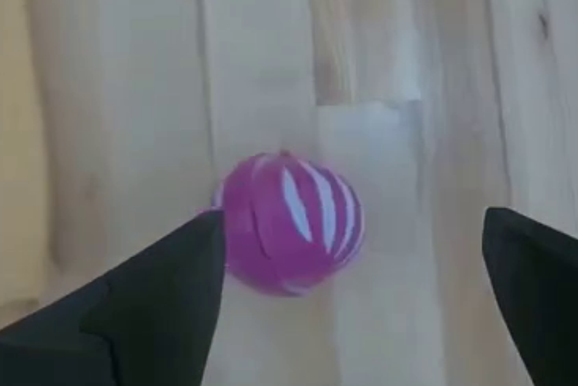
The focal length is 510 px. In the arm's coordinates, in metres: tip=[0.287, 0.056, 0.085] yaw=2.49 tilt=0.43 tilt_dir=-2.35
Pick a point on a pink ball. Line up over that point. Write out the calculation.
Pink ball: pixel (290, 205)
Spot straight below the gripper: (332, 210)
Error right in the image ≈ -0.013 m
Error up in the image ≈ 0.001 m
Image right, in the arm's axes = (cos(yaw), sin(yaw)) = (cos(2.49), sin(2.49)) = (-0.795, 0.606)
Image up, in the arm's axes = (-sin(yaw), cos(yaw)) = (-0.606, -0.795)
Move = error right · image right + error up · image up = -0.013 · (-0.795, 0.606) + 0.001 · (-0.606, -0.795) = (0.010, -0.009) m
Goal = tip + move = (0.287, 0.056) + (0.010, -0.009) = (0.297, 0.047) m
Distance to move = √(0.010² + (-0.009)²) = 0.013 m
Lined up before the move (within 0.02 m)? 0.013 < 0.02, so yes
